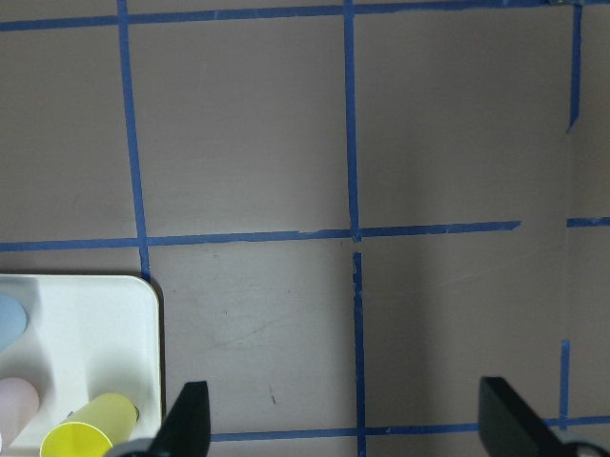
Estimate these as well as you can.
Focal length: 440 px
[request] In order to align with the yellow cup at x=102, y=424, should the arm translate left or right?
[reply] Left.
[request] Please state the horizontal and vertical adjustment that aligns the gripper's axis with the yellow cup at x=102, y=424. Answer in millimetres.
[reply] 224 millimetres to the left and 172 millimetres down.
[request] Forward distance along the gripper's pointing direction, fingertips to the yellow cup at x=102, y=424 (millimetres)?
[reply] 270 millimetres.
